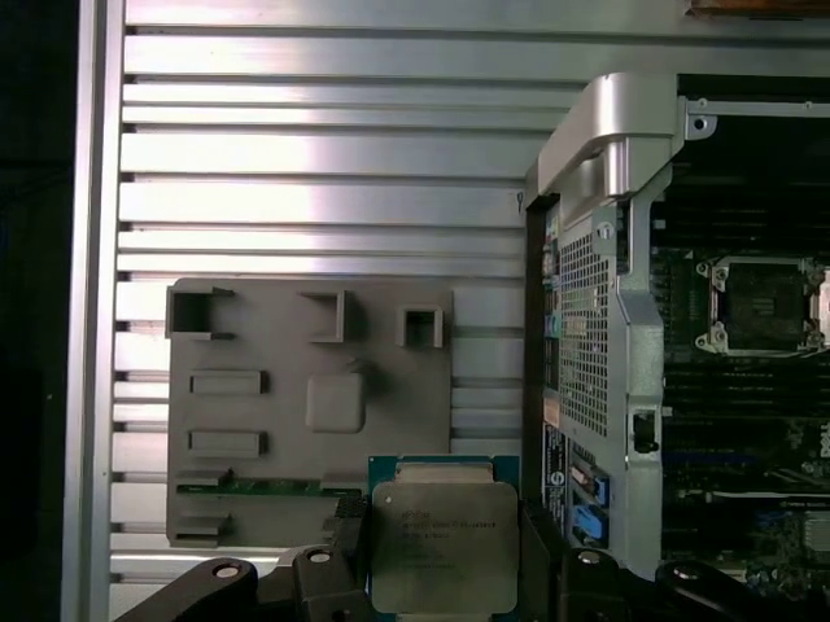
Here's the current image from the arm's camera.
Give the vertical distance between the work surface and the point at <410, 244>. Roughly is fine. Its height is 0 mm.
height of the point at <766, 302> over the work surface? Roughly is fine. Its height is 21 mm.
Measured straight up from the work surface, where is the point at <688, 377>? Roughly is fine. Its height is 19 mm.
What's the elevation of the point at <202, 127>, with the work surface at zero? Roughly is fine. Its height is 0 mm.
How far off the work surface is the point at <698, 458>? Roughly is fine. Its height is 24 mm.
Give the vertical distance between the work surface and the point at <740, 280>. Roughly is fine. It's 22 mm up.
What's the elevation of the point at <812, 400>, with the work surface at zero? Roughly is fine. It's 19 mm up.
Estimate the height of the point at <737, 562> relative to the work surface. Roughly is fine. It's 18 mm up.
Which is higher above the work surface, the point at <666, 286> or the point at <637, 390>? The point at <637, 390> is higher.
